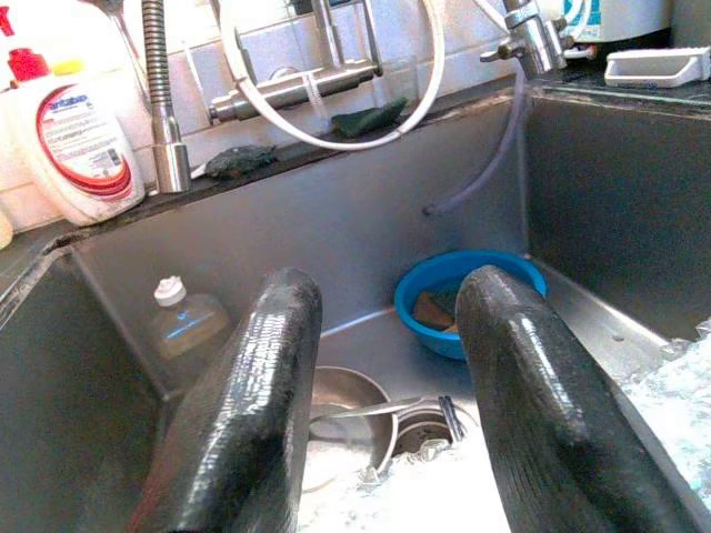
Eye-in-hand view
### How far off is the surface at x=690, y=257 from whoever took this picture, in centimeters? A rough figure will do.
roughly 36 cm

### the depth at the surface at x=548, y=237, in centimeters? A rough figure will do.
roughly 53 cm

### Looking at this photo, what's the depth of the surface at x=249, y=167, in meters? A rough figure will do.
roughly 0.46 m

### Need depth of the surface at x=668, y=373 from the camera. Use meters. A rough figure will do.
roughly 0.11 m

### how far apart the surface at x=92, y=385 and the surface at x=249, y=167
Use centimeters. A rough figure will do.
roughly 25 cm

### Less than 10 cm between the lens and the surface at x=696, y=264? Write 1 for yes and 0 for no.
0

